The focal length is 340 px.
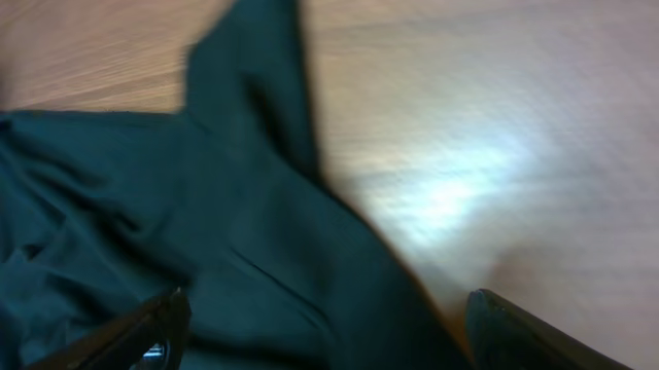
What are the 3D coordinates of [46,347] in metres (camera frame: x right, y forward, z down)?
(-0.256, 0.303, 0.151)

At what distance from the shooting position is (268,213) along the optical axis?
0.222 metres

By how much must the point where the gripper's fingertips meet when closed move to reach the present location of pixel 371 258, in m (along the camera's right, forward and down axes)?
(0.027, 0.103, 0.009)

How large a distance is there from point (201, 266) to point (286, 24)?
188 mm

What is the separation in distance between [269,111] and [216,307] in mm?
142

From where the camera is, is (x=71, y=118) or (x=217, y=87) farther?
(x=71, y=118)

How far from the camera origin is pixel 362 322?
19.5 centimetres

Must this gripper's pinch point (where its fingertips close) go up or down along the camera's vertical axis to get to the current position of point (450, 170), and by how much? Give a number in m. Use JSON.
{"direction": "up", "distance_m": 0.042}

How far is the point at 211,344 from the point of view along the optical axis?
229mm

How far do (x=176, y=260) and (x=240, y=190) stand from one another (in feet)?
0.272

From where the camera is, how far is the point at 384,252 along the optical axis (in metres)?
0.194

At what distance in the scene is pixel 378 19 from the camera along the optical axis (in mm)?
208

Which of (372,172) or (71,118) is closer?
(372,172)

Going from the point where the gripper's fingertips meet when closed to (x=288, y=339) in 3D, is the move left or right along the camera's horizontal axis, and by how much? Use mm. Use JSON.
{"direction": "left", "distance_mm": 24}

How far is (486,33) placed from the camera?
0.181 meters

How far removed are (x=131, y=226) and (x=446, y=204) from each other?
0.256 meters

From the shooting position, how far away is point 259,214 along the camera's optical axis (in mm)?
224

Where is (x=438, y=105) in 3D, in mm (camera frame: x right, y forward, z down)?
(63, 189, -44)

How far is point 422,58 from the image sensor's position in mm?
195

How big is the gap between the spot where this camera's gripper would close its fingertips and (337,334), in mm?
119

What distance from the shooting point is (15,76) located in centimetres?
39.6

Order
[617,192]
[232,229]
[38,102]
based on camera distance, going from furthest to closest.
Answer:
[38,102]
[232,229]
[617,192]

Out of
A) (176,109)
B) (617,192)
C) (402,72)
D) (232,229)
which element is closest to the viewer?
(617,192)

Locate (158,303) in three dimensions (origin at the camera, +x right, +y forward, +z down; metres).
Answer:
(-0.040, 0.079, 0.029)

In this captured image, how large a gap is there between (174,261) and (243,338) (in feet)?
0.285

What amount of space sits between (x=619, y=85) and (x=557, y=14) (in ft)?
0.152

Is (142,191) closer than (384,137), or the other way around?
(384,137)
